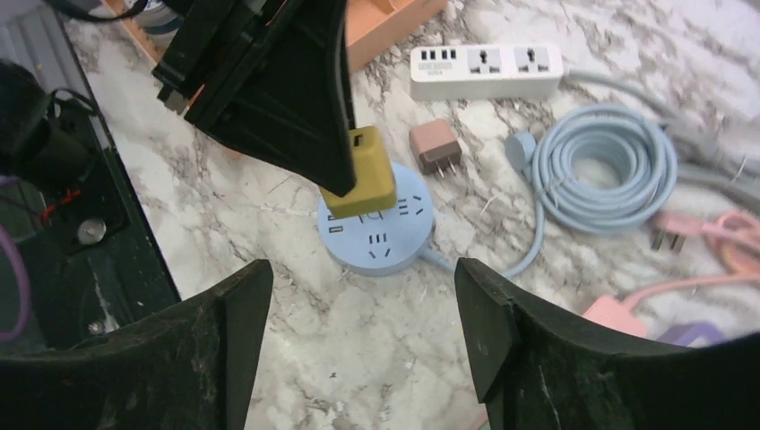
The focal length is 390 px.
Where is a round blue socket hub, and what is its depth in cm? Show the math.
Pixel: (375, 242)
Edge pixels: (329, 250), (431, 199)
Apparent size = sqrt((431 - 329)**2 + (250 - 199)**2) = 114 px
True size ~ 10.4 cm
Depth = focal length * true size / apparent size = 390 * 10.4 / 114 = 35.6 cm
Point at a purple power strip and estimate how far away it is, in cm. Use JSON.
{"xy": [682, 335], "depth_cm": 29.9}
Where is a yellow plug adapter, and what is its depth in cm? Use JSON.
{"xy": [370, 197], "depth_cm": 21.5}
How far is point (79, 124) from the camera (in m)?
0.45
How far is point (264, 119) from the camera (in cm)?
16.8
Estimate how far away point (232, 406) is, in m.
0.11
